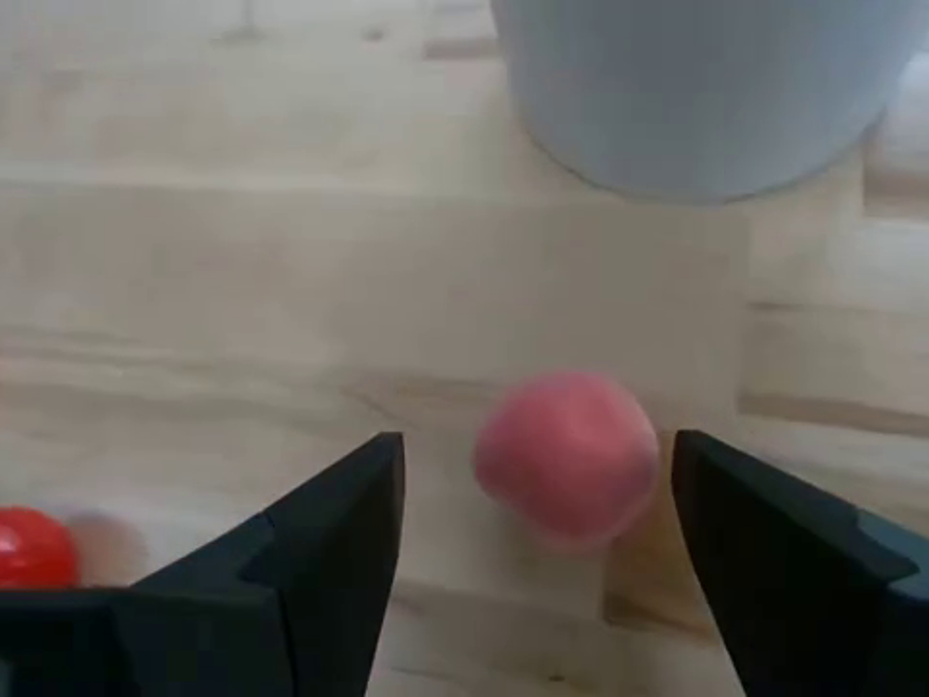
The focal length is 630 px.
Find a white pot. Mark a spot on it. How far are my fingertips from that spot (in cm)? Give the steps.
Where the fingertips would meet: pixel (550, 456), depth ≈ 10.9 cm
White pot: pixel (697, 99), depth ≈ 11.4 cm
Ahead = object depth - fingertip depth = 11.4 - 10.9 = 0.5 cm
Right of the fingertips ≈ 2.7 cm
Down from the fingertips ≈ -6.4 cm
Distance = sqrt(ahead^2 + right^2 + down^2) = sqrt(0.5^2 + 2.7^2 + (-6.4)^2) = 7.0 cm
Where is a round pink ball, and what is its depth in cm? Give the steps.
Position in the image: (568, 457)
Edge pixels: (504, 399), (641, 510)
Apparent span = sqrt((641 - 504)^2 + (510 - 399)^2) = 176 px
Real span ≈ 2.9 cm
Distance = focal length * real span / apparent span = 630 * 2.9 / 176 = 10.4 cm
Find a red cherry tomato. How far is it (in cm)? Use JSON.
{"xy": [8, 550], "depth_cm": 13.4}
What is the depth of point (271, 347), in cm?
15.7
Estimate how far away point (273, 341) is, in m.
0.16
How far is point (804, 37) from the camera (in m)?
0.10
